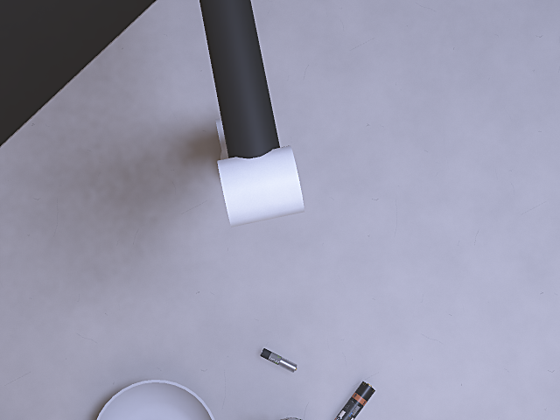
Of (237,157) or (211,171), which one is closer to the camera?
(237,157)

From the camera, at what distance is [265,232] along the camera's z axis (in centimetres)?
129.6

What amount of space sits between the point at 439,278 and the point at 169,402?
0.349 m

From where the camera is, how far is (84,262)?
129.2cm

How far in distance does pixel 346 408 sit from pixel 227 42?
0.554 meters

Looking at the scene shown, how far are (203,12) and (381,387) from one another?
0.572 m

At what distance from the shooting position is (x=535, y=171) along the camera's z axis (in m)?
1.305

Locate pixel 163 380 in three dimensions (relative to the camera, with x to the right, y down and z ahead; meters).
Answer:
(-0.133, 0.193, 1.229)

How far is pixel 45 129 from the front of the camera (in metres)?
1.317

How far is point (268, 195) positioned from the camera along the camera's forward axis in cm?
80.6

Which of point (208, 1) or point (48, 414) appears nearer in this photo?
point (208, 1)

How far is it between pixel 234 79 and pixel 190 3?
0.536 meters

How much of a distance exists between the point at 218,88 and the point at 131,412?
1.772 feet

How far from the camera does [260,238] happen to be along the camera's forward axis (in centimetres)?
129.5

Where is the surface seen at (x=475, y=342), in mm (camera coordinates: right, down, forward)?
(230, 156, 1274)

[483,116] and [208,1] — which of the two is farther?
[483,116]

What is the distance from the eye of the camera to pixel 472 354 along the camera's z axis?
127.2 cm

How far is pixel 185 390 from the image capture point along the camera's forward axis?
1.230 meters

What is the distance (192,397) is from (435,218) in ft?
1.170

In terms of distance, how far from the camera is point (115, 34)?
2078 millimetres

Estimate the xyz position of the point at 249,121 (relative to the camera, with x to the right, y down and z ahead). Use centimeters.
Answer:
(-2.3, -6.8, 82.4)
